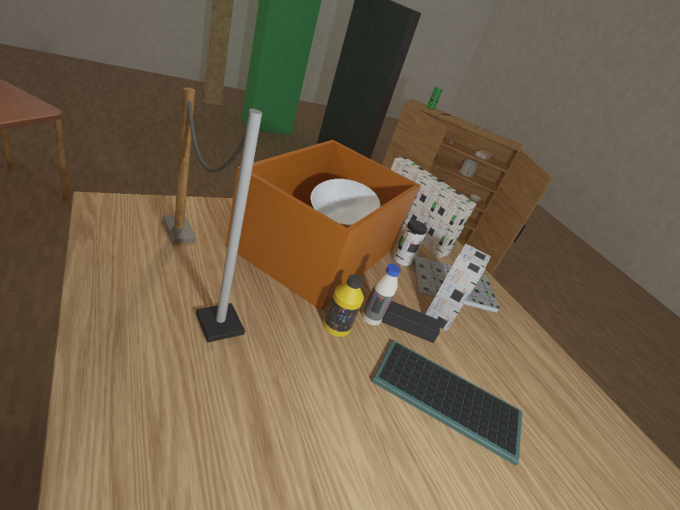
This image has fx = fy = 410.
1. is the bowl located at (344,201) behind the bottle located at (344,307) depth-wise
a) No
b) Yes
b) Yes
2. Please compare the spot at pixel (346,391) and the box located at (458,285) and say which is nearer to the camera.
a) the spot at pixel (346,391)
b) the box located at (458,285)
a) the spot at pixel (346,391)
3. How far into the scene is the spot at pixel (442,251), counting from the camera?
a) 127.2 cm
b) 76.9 cm
a) 127.2 cm
4. How far is the spot at pixel (649,492) from where the picture was taken?
a) 127.8 cm
b) 49.9 cm
c) 79.9 cm
c) 79.9 cm
5. I'd like the distance from the camera to the spot at pixel (365,259).
a) 13.7 cm
b) 53.2 cm
c) 27.0 cm
d) 104.9 cm
d) 104.9 cm
6. what's the gap in depth from the spot at pixel (524,376) to the spot at pixel (111,167)
a) 246.0 cm
b) 142.8 cm
b) 142.8 cm
7. How far into the scene is the spot at pixel (464,340), counting from the camera?
a) 192.9 cm
b) 100.5 cm
b) 100.5 cm
